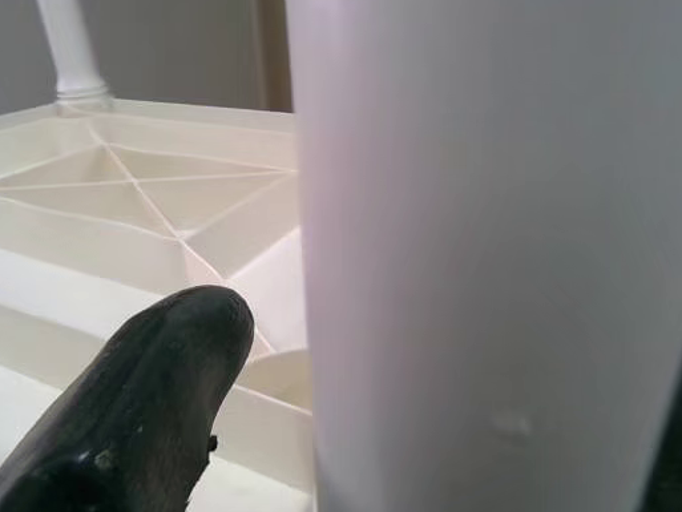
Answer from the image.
the surface at x=47, y=115 depth from viewpoint: 484 mm
camera-to-surface at x=100, y=174 distance: 326 mm
more remote of the surface at x=208, y=162 and the surface at x=178, y=504: The surface at x=208, y=162
the surface at x=277, y=178 depth from viewpoint: 310 mm
